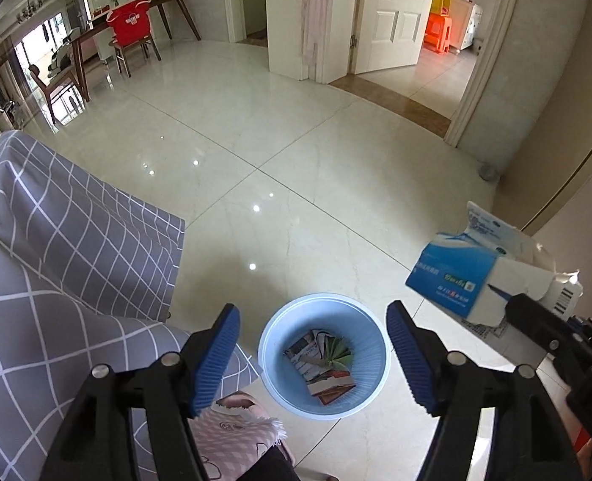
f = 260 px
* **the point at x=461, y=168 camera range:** 104 cm
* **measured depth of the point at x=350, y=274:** 79 cm
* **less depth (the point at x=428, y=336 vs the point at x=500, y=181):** the point at x=428, y=336
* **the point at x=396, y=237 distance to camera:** 85 cm
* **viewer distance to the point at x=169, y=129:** 122 cm
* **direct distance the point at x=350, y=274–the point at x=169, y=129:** 120 cm
